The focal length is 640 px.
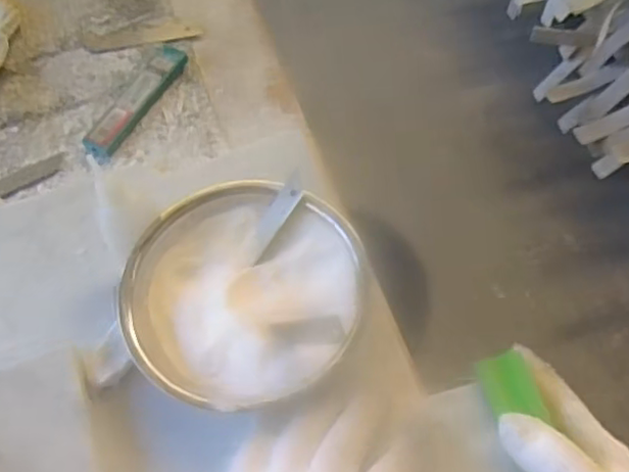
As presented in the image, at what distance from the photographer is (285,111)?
0.535 m

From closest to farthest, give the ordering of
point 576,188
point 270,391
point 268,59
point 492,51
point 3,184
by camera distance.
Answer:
point 270,391 → point 3,184 → point 268,59 → point 576,188 → point 492,51

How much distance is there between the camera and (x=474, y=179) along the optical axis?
5.040ft

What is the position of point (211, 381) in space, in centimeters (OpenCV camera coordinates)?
(-6.1, 8.6, 38.1)

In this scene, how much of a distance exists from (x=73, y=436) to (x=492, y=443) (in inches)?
9.64

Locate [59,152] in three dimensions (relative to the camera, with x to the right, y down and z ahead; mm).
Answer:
(-202, -66, 510)

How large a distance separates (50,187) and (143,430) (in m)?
0.208

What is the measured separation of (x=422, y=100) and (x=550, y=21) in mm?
370

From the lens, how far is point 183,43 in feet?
1.856

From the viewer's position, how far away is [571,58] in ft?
4.598

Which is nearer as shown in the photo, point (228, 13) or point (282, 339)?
point (282, 339)

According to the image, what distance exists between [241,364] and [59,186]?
0.219 meters

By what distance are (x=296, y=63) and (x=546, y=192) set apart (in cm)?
71.2

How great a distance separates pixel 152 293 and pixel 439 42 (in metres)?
1.363

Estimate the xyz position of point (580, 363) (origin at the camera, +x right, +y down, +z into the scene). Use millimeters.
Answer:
(491, 235, 1189)

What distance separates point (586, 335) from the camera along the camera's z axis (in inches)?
47.04

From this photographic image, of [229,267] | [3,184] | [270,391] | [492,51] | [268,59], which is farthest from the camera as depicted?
[492,51]

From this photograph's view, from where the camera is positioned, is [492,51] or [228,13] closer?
[228,13]

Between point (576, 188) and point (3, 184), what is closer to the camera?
point (3, 184)

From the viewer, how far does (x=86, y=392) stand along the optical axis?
39.8 centimetres

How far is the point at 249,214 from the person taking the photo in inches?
17.32

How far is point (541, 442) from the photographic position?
348mm

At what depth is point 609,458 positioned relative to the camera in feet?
1.179
